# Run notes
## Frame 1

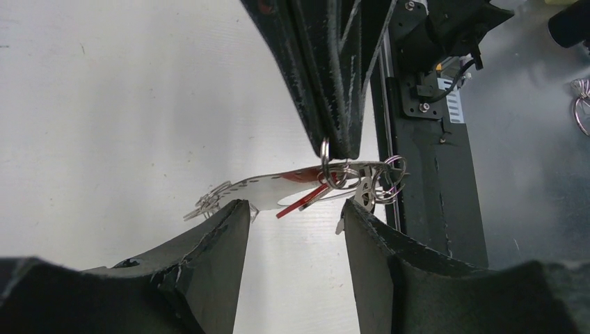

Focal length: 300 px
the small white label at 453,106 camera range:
18.1 inches
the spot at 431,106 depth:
17.2 inches
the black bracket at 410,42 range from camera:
16.4 inches
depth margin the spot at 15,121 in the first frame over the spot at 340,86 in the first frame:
7.7 inches
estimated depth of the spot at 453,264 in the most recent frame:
2.9 inches
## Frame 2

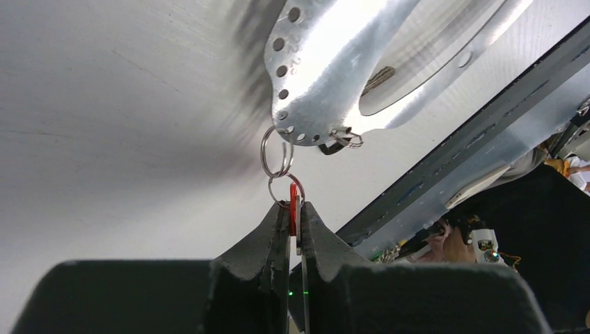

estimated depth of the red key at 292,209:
5.2 inches
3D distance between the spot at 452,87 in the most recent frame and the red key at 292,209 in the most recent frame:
6.1 inches
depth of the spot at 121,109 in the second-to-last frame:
12.5 inches
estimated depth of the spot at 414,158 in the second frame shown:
11.5 inches
